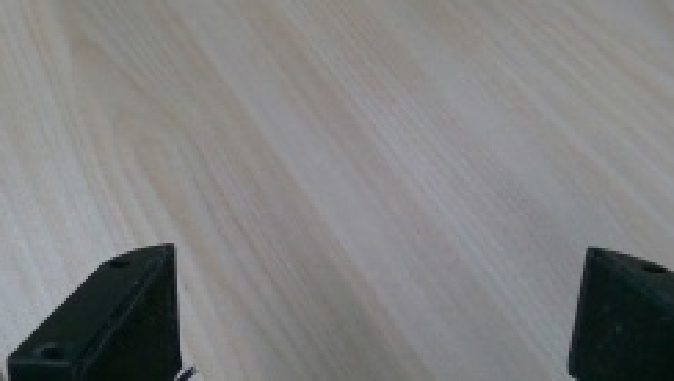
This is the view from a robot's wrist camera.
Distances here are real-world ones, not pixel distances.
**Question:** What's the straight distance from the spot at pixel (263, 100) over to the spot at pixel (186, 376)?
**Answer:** about 93 millimeters

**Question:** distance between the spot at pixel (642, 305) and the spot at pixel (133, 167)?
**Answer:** about 157 millimeters

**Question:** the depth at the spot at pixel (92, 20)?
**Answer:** about 220 millimeters

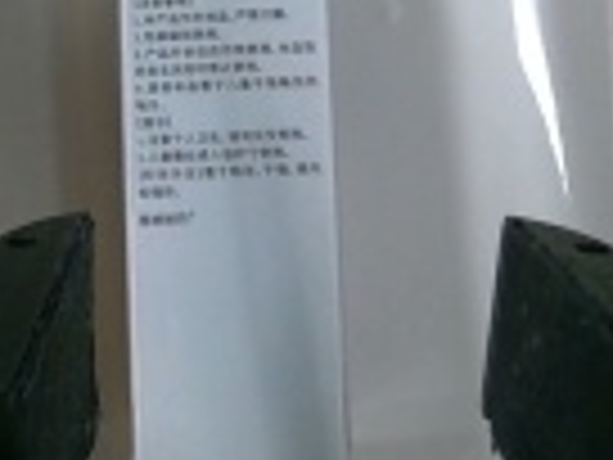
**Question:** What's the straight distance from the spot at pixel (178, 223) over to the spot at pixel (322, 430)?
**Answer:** about 39 millimeters

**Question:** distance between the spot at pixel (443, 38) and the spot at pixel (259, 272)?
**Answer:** about 127 millimeters

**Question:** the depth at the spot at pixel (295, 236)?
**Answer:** about 155 millimeters

